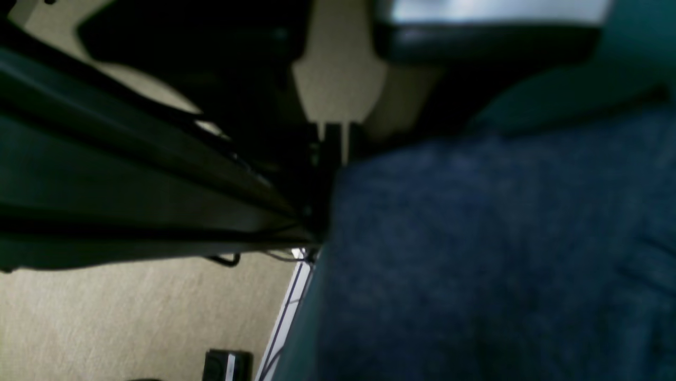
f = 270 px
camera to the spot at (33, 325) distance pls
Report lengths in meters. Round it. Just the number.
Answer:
0.82
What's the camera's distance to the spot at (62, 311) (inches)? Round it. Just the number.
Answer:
33
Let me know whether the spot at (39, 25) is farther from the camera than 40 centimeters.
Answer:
yep
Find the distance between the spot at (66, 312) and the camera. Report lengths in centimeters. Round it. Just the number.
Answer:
83
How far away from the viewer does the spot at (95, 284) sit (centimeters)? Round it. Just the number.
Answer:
85
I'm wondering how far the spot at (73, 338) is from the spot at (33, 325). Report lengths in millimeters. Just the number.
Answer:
158
